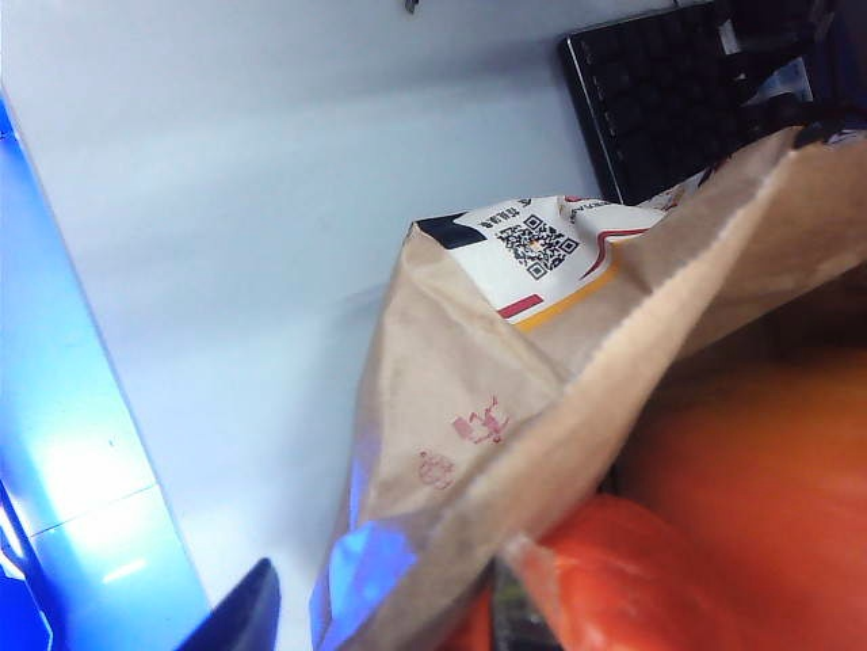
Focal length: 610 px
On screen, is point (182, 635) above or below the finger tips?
below
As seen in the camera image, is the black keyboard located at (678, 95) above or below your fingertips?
above
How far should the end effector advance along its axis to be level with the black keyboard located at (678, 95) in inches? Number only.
14.6
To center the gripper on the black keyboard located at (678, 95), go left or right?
right
